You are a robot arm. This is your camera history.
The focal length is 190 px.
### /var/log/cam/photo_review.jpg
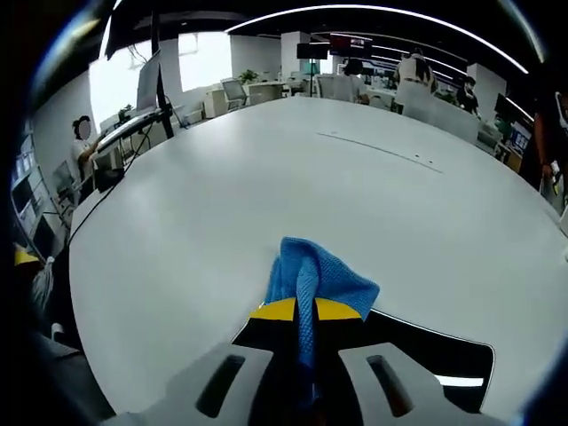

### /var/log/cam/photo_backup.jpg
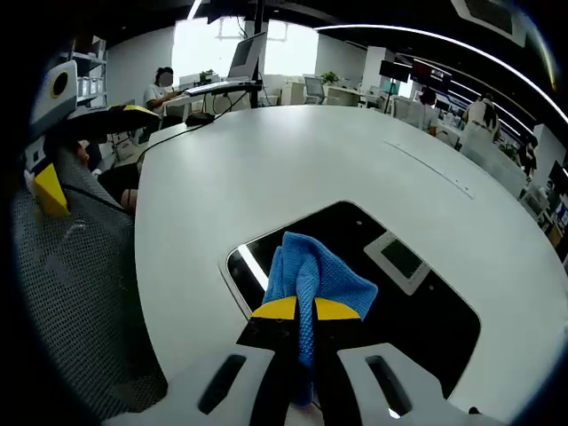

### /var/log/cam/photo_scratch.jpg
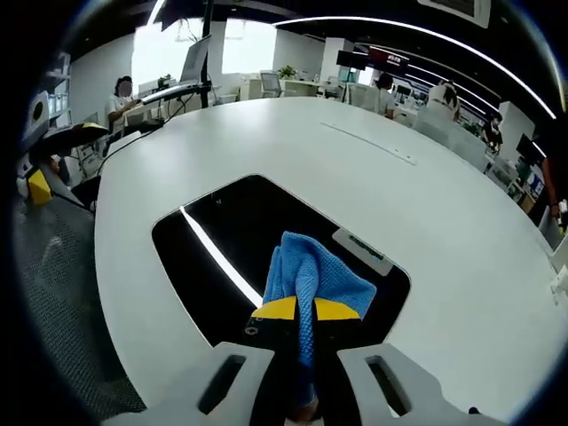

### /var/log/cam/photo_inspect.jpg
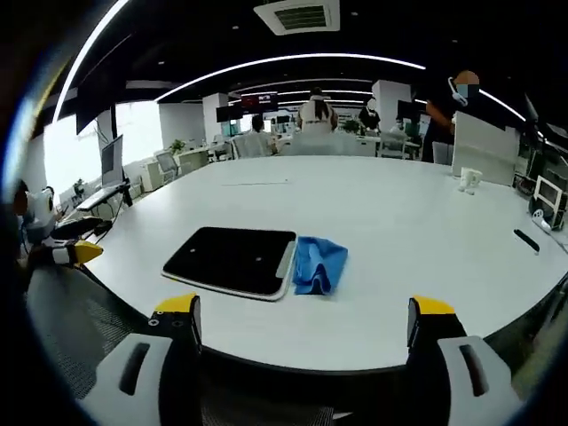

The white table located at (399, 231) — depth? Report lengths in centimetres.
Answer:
Roughly 33.7 cm.
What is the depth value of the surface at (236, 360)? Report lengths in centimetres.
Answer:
Roughly 14.1 cm.
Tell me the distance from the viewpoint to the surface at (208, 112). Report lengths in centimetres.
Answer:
Roughly 568.4 cm.
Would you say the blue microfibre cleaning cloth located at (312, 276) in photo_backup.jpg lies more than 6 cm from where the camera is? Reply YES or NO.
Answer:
YES.
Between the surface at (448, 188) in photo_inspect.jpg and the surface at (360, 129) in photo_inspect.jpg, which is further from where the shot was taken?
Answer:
The surface at (360, 129) in photo_inspect.jpg.
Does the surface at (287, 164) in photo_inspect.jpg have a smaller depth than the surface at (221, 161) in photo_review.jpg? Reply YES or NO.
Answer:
NO.
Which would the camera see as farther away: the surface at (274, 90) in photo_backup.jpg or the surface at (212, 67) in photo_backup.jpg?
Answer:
The surface at (274, 90) in photo_backup.jpg.
